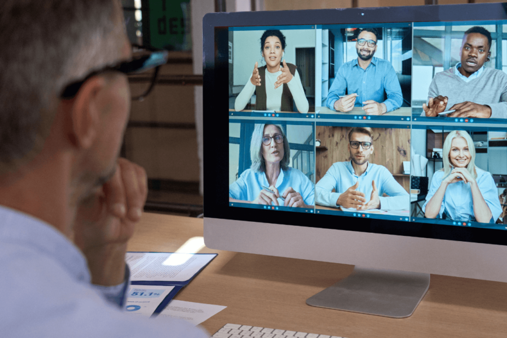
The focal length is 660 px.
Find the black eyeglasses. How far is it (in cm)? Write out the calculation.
Location: (125, 70)
Opposite edges: (62, 91), (166, 60)
Size in the image = √((166 − 62)² + (91 − 60)²) = 109 px
Actual size ≈ 11.4 cm
Distance = focal length × actual size / size in the image = 660 × 11.4 / 109 = 69.0 cm
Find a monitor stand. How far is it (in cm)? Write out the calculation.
Location: (375, 293)
Opposite edges: (306, 300), (427, 288)
Size in the image = √((427 − 306)² + (300 − 288)²) = 122 px
Actual size ≈ 19.7 cm
Distance = focal length × actual size / size in the image = 660 × 19.7 / 122 = 106.6 cm
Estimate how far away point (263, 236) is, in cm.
112.6
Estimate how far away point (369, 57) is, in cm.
102.9
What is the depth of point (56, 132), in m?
0.63
